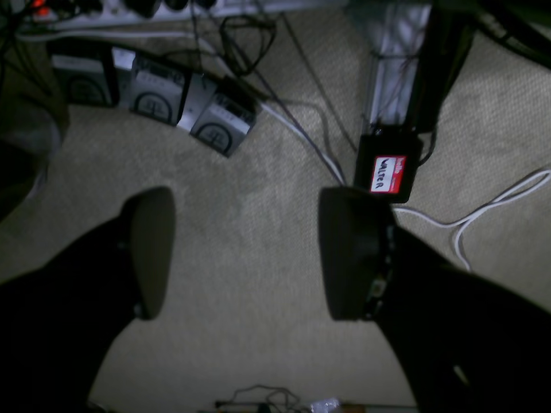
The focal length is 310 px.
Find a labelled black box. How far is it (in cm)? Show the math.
Pixel: (388, 172)
Edges: (357, 156), (417, 169)
Span in pixels = √((417 − 357)² + (169 − 156)²) = 61 px
Real span ≈ 9.2 cm
Depth = focal length × real span ÷ span in pixels = 310 × 9.2 ÷ 61 = 46.8 cm
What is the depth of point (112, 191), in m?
0.65
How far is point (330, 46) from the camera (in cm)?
45.0
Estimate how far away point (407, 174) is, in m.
0.48
